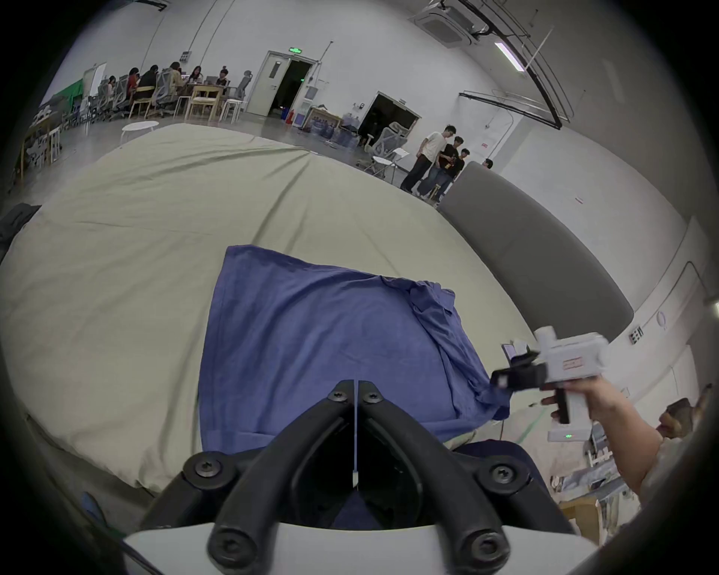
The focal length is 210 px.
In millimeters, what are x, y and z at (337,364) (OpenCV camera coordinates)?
(-33, 112, 300)

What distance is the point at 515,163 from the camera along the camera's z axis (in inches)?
211.45

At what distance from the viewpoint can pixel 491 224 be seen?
1143 mm

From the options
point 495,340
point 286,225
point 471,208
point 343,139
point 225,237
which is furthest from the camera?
point 343,139

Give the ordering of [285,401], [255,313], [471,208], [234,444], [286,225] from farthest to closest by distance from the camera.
1. [471,208]
2. [286,225]
3. [255,313]
4. [285,401]
5. [234,444]

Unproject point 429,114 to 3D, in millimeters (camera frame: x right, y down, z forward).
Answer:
(2333, -5858, 5336)

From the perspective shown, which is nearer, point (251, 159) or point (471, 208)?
point (251, 159)

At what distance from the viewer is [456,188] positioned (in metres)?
1.420

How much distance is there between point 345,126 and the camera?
4.944 metres

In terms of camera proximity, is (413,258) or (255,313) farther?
(413,258)

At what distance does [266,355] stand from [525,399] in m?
0.714

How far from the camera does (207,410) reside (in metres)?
0.172

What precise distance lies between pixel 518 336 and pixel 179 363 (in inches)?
40.32

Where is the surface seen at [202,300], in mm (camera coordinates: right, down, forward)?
(-227, 17, 255)

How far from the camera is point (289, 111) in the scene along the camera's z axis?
4588mm

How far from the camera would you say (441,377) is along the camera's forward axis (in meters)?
0.370

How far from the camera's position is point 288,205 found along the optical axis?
53.4 centimetres

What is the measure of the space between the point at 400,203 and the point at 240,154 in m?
0.828

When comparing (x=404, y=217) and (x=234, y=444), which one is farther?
(x=404, y=217)

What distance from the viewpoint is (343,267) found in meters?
0.456

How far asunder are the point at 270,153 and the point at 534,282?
1.440 meters

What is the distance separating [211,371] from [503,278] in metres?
1.314

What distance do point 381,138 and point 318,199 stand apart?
3672 mm
